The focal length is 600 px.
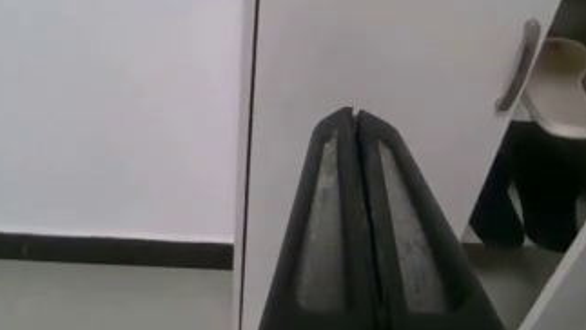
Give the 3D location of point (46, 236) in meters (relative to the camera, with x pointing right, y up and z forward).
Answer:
(-0.440, -0.127, 1.068)

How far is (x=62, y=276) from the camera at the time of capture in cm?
109.2

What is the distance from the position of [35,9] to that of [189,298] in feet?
1.841

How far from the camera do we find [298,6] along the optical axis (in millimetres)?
456

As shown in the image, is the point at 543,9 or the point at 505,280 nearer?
the point at 543,9

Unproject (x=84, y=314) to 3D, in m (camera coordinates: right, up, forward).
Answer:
(-0.365, -0.261, 1.047)

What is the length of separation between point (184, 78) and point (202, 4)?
0.123 meters

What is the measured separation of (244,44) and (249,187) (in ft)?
0.547

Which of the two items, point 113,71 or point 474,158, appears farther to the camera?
point 113,71

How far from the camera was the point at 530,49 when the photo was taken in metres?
0.495

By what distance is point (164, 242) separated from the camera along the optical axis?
3.551 feet

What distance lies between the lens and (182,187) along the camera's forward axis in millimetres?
1002

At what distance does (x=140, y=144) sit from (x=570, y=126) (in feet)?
2.042

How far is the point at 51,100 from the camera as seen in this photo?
878mm

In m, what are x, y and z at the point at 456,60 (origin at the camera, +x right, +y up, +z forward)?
(0.140, 0.090, 0.505)

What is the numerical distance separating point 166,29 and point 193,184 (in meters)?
0.293

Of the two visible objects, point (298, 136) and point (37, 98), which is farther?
point (37, 98)

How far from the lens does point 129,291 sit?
1083 mm

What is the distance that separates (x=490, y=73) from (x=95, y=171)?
2.241 feet

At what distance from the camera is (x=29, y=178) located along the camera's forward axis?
3.227 ft

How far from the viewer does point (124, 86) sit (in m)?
0.861
